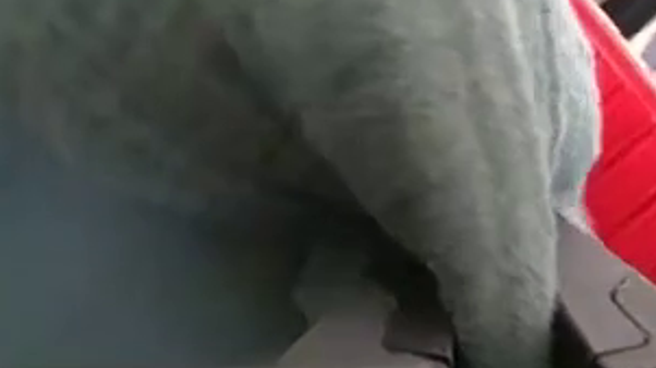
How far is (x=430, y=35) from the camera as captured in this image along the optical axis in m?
0.076

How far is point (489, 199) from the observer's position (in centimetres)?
7.6

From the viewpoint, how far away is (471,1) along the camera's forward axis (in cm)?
7.7

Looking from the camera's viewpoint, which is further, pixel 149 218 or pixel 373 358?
pixel 149 218

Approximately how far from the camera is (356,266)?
7.8 centimetres

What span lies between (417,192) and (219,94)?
0.098 ft

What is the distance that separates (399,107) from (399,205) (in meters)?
0.011

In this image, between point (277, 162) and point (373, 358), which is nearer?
point (373, 358)

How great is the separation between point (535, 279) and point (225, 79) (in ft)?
0.147

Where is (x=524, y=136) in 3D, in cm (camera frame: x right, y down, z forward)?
(2.2, -0.5, 7.8)

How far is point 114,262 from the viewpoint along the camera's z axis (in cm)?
11.5

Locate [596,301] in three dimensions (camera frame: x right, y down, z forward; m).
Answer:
(0.026, 0.011, 0.068)

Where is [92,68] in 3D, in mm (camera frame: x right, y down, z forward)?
(-32, -16, 98)

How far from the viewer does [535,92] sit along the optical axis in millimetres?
80

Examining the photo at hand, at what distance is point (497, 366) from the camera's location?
72mm

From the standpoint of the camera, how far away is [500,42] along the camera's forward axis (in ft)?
0.255

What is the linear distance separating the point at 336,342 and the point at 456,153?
0.083 feet

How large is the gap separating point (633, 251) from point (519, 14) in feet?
1.159

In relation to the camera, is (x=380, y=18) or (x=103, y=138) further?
(x=103, y=138)

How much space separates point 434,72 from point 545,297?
1.04 inches

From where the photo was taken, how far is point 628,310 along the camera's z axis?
0.066 m
